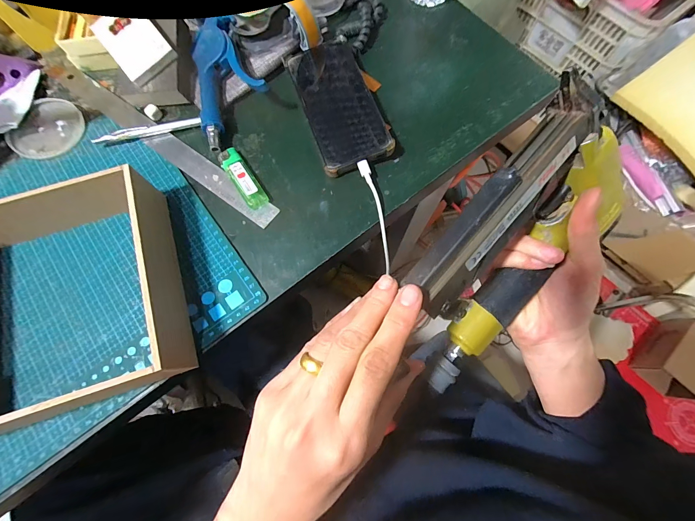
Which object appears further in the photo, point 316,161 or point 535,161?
point 316,161

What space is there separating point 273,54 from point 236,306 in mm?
295

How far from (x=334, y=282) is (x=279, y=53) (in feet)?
2.31

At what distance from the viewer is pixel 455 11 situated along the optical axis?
1.345 feet

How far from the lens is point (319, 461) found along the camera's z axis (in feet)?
0.47

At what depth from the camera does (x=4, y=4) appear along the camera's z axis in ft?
1.11

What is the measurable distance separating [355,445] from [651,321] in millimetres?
1239

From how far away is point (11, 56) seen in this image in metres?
0.36

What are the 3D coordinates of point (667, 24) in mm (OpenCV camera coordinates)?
(795, -586, 759)

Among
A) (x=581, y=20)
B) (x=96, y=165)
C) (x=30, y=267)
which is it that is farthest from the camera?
(x=581, y=20)

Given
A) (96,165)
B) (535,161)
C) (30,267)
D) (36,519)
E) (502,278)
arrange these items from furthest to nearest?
(36,519) > (96,165) > (30,267) > (502,278) > (535,161)

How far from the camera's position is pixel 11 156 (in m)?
0.33

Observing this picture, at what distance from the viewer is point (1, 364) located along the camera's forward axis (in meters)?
0.27

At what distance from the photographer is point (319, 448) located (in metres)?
0.15

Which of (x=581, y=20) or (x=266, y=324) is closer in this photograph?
(x=266, y=324)

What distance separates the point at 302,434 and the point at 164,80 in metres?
0.38

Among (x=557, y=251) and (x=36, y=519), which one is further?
(x=36, y=519)

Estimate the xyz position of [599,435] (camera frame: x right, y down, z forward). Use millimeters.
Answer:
(206, 144, 250)

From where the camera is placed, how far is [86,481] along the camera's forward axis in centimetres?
45.3

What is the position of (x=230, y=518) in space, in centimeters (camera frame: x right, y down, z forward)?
(-6.9, 15.3, 18.2)

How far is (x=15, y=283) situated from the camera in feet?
0.97

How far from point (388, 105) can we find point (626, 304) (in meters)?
1.07

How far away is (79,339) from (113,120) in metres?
0.24
